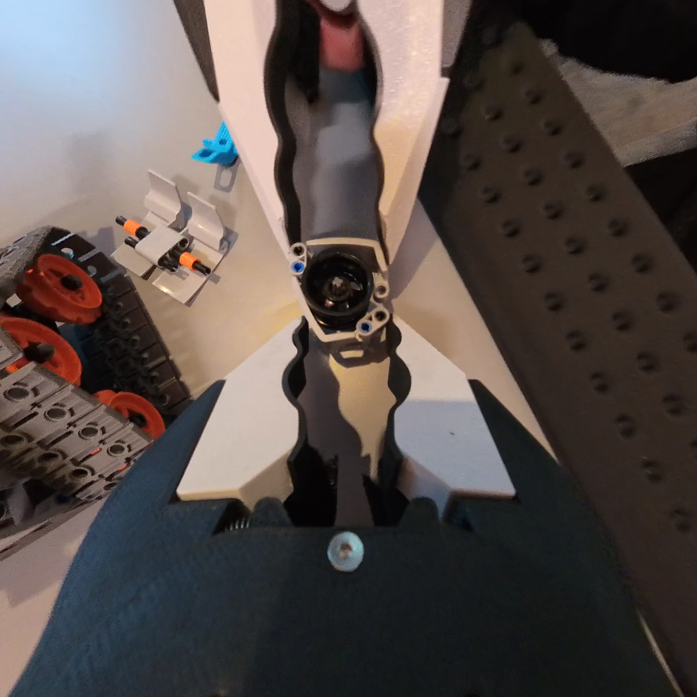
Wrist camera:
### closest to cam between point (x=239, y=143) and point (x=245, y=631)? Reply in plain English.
Point (x=245, y=631) is in front.

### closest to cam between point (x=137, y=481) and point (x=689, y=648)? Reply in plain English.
Point (x=137, y=481) is in front.

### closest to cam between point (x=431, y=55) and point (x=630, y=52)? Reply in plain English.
Point (x=431, y=55) is in front.

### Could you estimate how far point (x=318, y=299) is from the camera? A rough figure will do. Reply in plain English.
About 5 in from the camera.

